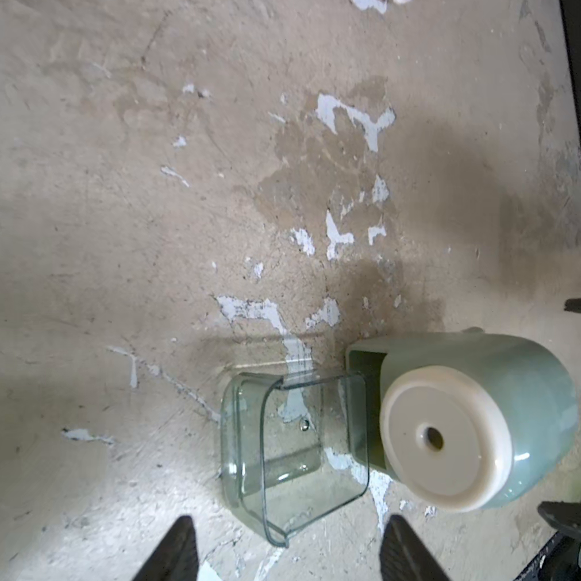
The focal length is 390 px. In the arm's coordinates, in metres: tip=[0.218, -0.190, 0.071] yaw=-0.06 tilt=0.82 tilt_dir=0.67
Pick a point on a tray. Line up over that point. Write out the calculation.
Tray: at (288, 453)
Spot straight below the gripper: (188, 470)
Offset right in the image ≈ 0.046 m
Offset up in the image ≈ -0.002 m
Image right, in the arm's axes = (cos(yaw), sin(yaw)) = (cos(-0.06), sin(-0.06)) = (0.998, -0.060)
Image up, in the arm's axes = (-sin(yaw), cos(yaw)) = (0.060, 0.998)
Move = offset right · image right + offset up · image up = 0.046 · (0.998, -0.060) + (-0.002) · (0.060, 0.998) = (0.046, -0.005) m
Target = tip + move = (0.218, -0.190) + (0.046, -0.005) = (0.264, -0.195) m
Distance to move = √(0.046² + (-0.005)²) = 0.046 m
Lined up to begin with (within 0.02 m)? 0.046 ≥ 0.02, so no
